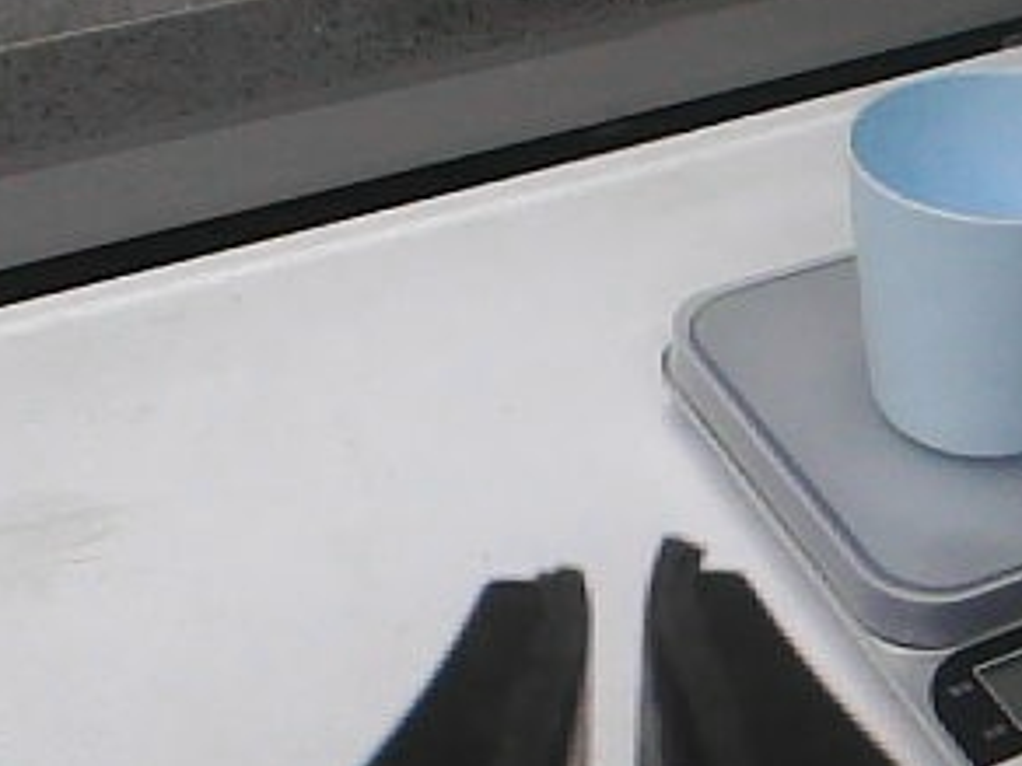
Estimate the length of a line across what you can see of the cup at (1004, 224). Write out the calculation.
Physical size ~ 10.0 cm
Endpoints: (1004, 75), (1004, 456)
Size in the image = 456 - 75 = 381 px
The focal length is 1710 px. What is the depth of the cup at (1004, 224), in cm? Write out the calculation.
Distance = focal length * physical size / size in the image = 1710 * 10.0 / 381 = 44.9 cm
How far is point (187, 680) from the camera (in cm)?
45.4
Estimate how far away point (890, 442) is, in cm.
46.3
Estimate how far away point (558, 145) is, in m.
0.678
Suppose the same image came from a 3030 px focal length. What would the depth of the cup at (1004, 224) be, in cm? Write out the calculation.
Distance = focal length * physical size / size in the image = 3030 * 10.0 / 381 = 79.5 cm
